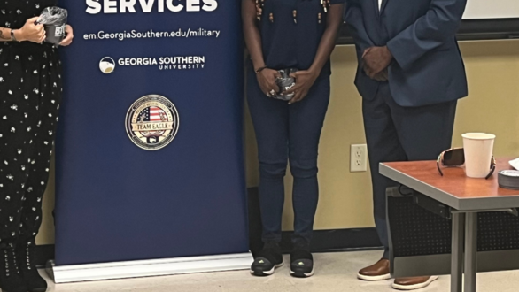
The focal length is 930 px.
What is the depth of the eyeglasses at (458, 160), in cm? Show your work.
Edges: (436, 160), (495, 164)
Physical size: about 16.7 cm
Size in the image = sqrt((495 - 436)^2 + (164 - 160)^2) = 59 px
Depth = focal length * physical size / size in the image = 930 * 16.7 / 59 = 263.2 cm
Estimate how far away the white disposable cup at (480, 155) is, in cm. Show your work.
Edges: (478, 132), (478, 178)
Physical size: about 12.4 cm
Size in the image = 178 - 132 = 46 px
Depth = focal length * physical size / size in the image = 930 * 12.4 / 46 = 250.7 cm
